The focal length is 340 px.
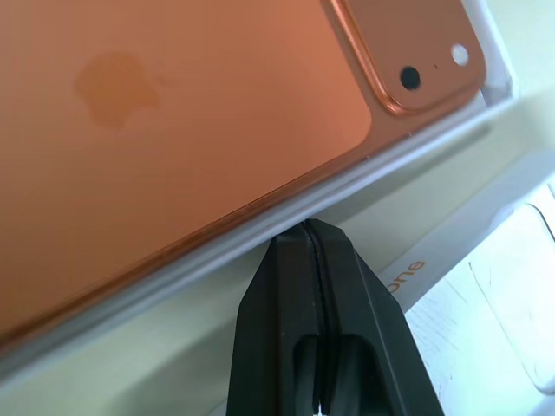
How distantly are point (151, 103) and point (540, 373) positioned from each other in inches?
5.80

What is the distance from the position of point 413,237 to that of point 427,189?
17 mm

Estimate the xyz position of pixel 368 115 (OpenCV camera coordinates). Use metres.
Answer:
(0.026, -0.025, 0.092)

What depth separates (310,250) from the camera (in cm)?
7.4

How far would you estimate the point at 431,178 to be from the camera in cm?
11.5

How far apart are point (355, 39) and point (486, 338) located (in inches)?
3.98

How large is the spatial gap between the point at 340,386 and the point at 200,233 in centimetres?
4.2

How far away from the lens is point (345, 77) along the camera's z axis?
0.09m

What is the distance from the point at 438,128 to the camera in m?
0.10

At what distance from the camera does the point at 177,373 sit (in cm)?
8.8

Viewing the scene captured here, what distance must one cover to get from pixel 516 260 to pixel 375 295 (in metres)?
0.08

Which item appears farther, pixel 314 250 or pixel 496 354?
pixel 496 354

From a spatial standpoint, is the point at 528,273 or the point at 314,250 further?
the point at 528,273

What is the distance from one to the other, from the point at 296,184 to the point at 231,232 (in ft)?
0.07

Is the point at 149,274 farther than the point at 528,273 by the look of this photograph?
No

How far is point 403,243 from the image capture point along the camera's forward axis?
110mm

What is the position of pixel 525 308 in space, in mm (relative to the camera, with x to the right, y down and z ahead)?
(87, 35, 116)

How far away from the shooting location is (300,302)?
63 mm

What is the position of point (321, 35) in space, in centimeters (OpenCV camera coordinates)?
(1.3, -4.5, 8.8)

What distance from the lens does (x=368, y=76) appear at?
0.09m

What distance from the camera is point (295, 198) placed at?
0.08m
